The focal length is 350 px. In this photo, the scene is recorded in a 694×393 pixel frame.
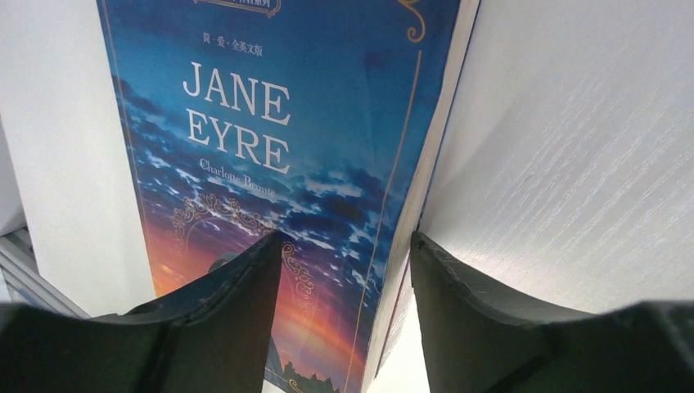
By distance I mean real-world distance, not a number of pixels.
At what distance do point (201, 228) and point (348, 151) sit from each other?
92 millimetres

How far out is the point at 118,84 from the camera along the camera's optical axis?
0.152 m

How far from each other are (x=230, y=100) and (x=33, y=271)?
409mm

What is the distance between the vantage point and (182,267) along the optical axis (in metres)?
0.190

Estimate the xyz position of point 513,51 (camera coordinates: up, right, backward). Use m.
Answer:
(0.045, 0.051, -0.108)

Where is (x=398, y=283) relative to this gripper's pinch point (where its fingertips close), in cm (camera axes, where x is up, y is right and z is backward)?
(-2.0, 2.4, -0.7)

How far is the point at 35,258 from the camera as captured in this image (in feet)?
1.275

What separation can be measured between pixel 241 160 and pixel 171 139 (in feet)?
0.126

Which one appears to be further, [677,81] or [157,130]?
[157,130]

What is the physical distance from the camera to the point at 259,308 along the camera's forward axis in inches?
4.31

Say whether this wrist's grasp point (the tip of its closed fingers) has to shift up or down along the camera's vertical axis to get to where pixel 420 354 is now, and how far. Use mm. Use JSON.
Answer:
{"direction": "down", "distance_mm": 62}

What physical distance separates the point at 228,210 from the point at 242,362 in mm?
77

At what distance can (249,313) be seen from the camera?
9.9 centimetres

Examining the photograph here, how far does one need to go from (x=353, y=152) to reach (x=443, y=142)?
35 millimetres

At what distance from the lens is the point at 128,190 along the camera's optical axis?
234 millimetres

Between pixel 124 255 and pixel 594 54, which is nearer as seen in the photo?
pixel 594 54

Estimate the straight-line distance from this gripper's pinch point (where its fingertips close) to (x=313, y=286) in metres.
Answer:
0.025

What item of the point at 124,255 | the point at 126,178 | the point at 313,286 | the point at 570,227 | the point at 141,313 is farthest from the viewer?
the point at 124,255

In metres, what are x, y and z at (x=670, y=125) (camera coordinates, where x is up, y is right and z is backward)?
(0.021, 0.091, -0.099)

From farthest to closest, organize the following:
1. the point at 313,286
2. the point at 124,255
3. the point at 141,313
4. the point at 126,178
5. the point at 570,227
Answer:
the point at 124,255
the point at 126,178
the point at 313,286
the point at 570,227
the point at 141,313

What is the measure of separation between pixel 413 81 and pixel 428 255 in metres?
0.055

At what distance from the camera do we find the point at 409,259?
0.491 ft

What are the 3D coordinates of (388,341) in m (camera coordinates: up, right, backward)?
(-0.076, 0.021, -0.185)

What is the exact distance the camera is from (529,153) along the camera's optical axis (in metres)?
0.118

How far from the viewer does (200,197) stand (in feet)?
0.524

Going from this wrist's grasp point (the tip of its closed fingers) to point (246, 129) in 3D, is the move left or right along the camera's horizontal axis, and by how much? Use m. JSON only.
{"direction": "left", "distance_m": 0.037}

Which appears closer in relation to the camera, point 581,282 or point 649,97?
point 649,97
